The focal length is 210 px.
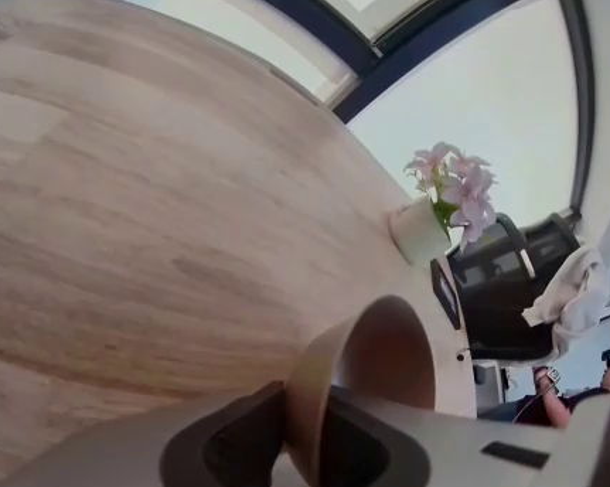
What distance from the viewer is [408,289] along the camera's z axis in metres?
0.316

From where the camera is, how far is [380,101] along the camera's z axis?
0.694 m

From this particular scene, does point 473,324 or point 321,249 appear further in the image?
point 473,324

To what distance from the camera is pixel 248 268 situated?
140 mm

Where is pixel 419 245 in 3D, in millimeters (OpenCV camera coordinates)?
(191, -1, 340)

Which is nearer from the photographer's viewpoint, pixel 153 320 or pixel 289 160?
pixel 153 320

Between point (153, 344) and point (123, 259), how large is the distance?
47 mm

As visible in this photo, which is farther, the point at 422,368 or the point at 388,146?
the point at 388,146

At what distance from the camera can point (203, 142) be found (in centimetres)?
16.5

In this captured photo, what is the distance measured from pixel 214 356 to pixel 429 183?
0.362m

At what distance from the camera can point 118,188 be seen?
10.2 centimetres

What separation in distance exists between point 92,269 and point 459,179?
377 millimetres

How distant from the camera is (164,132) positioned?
143mm

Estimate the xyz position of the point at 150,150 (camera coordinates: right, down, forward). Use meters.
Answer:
(-0.106, -0.070, 0.128)

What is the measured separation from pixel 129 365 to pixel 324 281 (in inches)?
6.09

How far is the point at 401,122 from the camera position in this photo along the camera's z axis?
75.1 cm

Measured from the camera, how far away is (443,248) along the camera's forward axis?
0.337 m

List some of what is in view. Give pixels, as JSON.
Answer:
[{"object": "wooden bowl", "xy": [398, 346]}]
